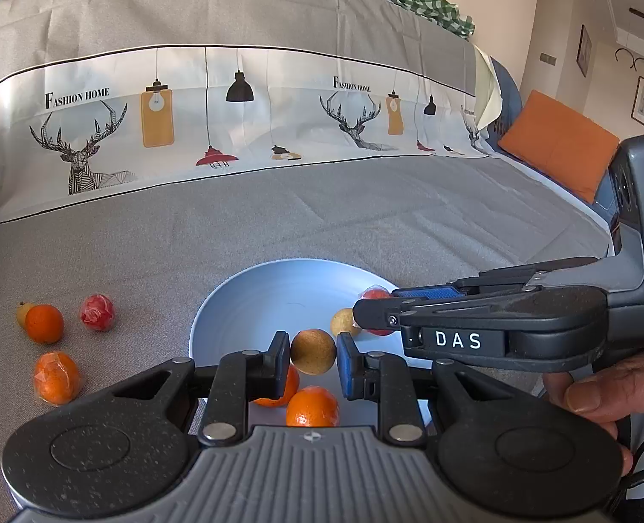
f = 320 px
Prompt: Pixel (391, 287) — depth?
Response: About 29.4 centimeters.

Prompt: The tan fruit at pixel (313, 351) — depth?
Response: About 14.2 centimeters.

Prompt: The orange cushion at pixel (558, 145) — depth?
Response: About 102.7 centimeters.

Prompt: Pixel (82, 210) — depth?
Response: About 35.2 centimeters.

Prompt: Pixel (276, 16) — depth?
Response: About 52.0 centimeters.

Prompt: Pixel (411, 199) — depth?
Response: About 53.9 centimeters.

